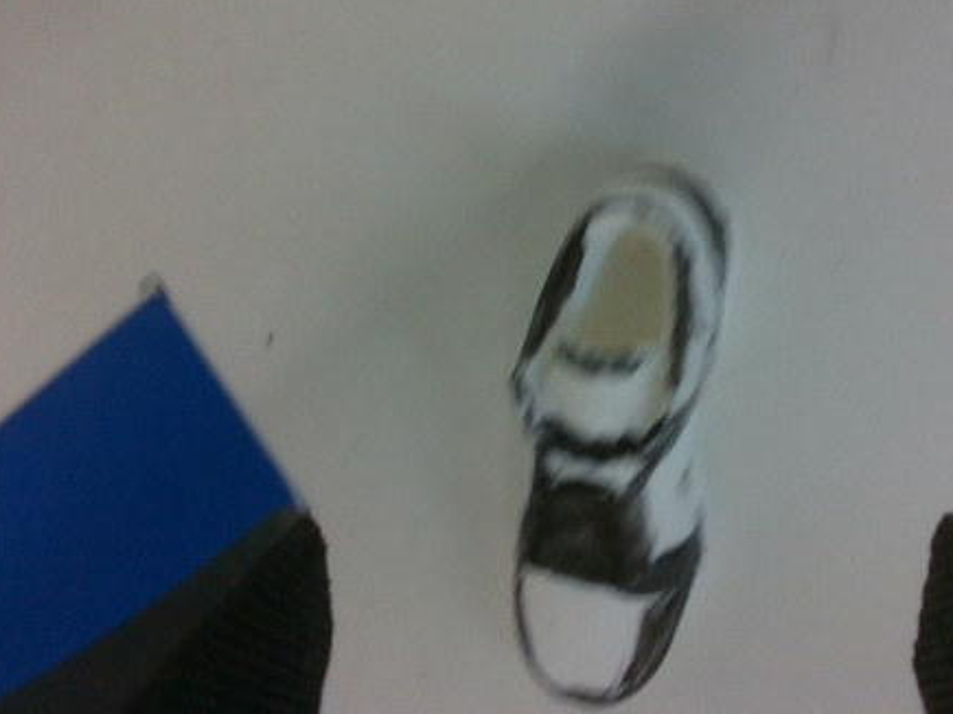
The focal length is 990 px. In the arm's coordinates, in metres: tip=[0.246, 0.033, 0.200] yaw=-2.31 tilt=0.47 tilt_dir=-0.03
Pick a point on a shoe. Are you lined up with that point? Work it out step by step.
Shoe: pixel (621, 399)
Spot straight below the gripper: (782, 432)
Error right in the image ≈ -0.030 m
Error up in the image ≈ 0.014 m
Image right, in the arm's axes = (cos(yaw), sin(yaw)) = (cos(-2.31), sin(-2.31)) = (-0.674, -0.739)
Image up, in the arm's axes = (-sin(yaw), cos(yaw)) = (0.739, -0.674)
Move = error right · image right + error up · image up = -0.030 · (-0.674, -0.739) + 0.014 · (0.739, -0.674) = (0.031, 0.013) m
Target = tip + move = (0.246, 0.033) + (0.031, 0.013) = (0.277, 0.046) m
Length of the move = √(0.031² + 0.013²) = 0.034 m
Lined up (within 0.02 m)? 0.034 ≥ 0.02, so no
